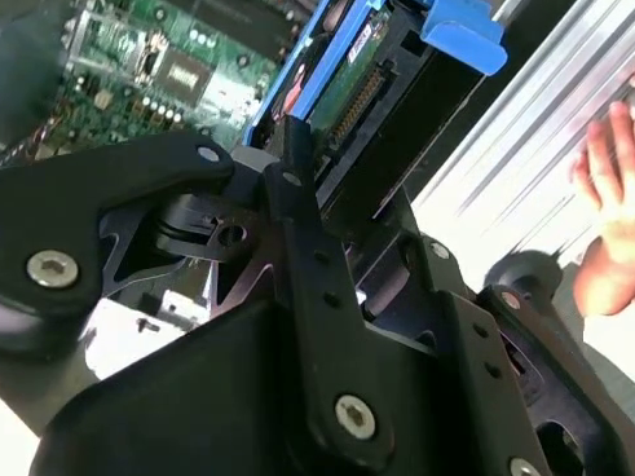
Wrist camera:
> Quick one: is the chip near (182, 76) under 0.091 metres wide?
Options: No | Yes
Yes
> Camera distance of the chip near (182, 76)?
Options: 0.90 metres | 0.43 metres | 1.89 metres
0.43 metres
